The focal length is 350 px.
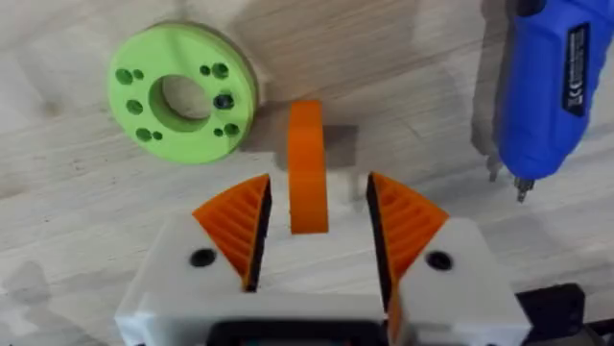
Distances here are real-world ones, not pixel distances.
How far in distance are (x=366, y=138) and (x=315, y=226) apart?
96 mm

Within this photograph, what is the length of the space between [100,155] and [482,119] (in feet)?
0.903

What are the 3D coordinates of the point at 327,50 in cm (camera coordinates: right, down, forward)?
(1.0, -7.3, 21.9)

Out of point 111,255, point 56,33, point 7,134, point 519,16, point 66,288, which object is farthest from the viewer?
point 66,288

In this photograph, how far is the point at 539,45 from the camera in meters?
0.182

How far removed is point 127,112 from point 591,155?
0.325 meters

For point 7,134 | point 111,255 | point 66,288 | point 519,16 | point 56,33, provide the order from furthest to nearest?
point 66,288 > point 111,255 > point 7,134 > point 56,33 > point 519,16

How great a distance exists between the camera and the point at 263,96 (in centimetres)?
23.4

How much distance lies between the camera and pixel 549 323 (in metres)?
0.337

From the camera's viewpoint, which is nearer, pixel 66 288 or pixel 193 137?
pixel 193 137

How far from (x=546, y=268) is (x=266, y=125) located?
0.933ft

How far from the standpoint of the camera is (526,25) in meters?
0.183

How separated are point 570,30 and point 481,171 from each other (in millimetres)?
116

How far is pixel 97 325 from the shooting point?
1.196 feet

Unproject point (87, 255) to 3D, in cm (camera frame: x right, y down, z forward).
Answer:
(-19.9, 7.8, 31.1)

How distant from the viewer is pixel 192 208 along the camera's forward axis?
283 millimetres

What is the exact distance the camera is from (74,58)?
0.221 m

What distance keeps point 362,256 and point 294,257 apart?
2.38 inches

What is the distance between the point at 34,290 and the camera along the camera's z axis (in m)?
0.337

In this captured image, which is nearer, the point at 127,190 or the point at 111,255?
the point at 127,190

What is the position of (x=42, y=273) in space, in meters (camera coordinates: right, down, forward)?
(-0.249, 0.098, 0.324)

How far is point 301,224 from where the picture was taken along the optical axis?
17.9 cm

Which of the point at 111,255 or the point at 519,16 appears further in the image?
the point at 111,255
